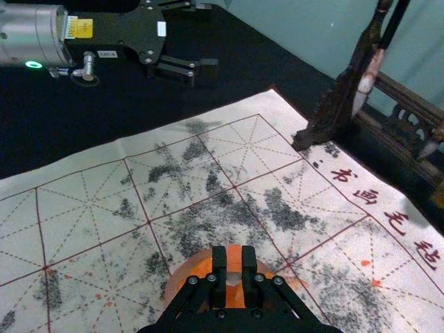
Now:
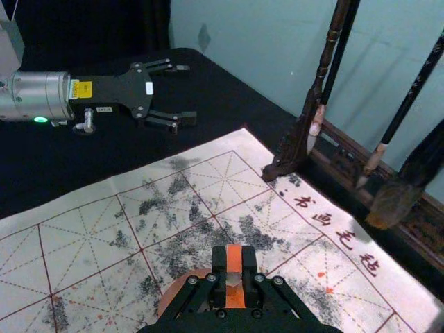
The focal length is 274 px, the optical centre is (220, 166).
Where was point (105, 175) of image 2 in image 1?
[112, 137]
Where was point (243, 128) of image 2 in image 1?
[272, 89]
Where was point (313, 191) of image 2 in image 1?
[355, 164]
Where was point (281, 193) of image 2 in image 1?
[315, 164]
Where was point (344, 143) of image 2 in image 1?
[406, 100]
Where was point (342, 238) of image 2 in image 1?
[392, 221]
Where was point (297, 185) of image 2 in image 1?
[334, 156]
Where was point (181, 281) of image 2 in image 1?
[193, 261]
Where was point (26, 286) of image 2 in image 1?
[18, 256]
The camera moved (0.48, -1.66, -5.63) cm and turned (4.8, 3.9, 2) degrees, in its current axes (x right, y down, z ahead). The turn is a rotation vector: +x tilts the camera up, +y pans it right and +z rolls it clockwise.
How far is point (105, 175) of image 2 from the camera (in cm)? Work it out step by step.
Same point in image 1: (112, 137)
Lens distortion: small
Without the rotation = (112, 137) rotated by (-4.8, -3.9, -2) degrees = (90, 164)
Shift in x = 90 − 105 = -15 px
Pixels from centre = 90 − 220 = -130 px
Depth = (focal length × move right − pixels from centre × move ahead) ÷ shift = (274 × 0.48 − (-130) × (-5.63)) ÷ (-15) = (131.52 − 731.9) ÷ (-15) = -600.38 ÷ (-15) = 40.0 cm
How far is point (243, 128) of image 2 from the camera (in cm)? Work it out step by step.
Same point in image 1: (272, 89)
Lens distortion: small
Without the rotation = (272, 89) rotated by (-4.8, -3.9, -2) degrees = (250, 113)
Shift in y = 113 − 128 = -15 px
Pixels from centre = 113 − 166 = -53 px
Depth = (focal length × move down − pixels from centre × move ahead) ÷ shift = (274 × (-1.66) − (-53) × (-5.63)) ÷ (-15) = (-454.84 − 298.39) ÷ (-15) = -753.23 ÷ (-15) = 50.2 cm
